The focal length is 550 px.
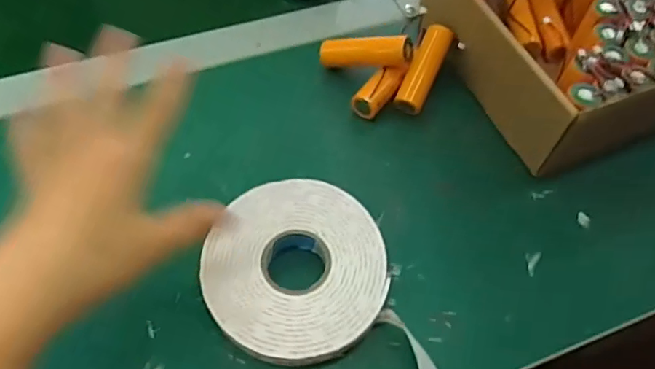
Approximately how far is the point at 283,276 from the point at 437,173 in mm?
147

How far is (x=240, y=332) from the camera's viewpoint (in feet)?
1.038

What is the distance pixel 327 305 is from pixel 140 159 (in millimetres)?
136

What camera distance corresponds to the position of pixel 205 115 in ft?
1.362

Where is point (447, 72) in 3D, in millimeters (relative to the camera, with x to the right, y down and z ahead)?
(99, -92, 449)

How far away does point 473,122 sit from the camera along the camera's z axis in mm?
432

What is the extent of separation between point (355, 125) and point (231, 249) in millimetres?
152

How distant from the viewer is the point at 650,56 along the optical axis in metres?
0.375

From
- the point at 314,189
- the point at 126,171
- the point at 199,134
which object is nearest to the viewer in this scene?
the point at 126,171

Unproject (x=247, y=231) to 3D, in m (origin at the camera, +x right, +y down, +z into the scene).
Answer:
(-0.051, 0.030, 0.347)

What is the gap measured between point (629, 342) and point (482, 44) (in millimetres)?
529

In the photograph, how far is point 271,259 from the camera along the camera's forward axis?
1.184ft

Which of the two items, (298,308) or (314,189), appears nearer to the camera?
(298,308)

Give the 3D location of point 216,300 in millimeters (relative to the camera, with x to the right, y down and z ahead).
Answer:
(-66, 69, 324)

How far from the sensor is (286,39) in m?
0.481

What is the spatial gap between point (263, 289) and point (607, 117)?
9.73 inches

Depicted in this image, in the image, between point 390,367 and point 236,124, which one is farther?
point 236,124

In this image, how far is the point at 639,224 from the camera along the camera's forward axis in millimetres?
455

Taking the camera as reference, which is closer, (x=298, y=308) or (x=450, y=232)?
(x=298, y=308)

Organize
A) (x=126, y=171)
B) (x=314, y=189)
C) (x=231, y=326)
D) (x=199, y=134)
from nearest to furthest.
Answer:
1. (x=126, y=171)
2. (x=231, y=326)
3. (x=314, y=189)
4. (x=199, y=134)

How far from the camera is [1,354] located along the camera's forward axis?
0.222 meters

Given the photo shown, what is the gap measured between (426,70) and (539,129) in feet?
0.311

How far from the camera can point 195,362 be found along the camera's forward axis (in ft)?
1.147
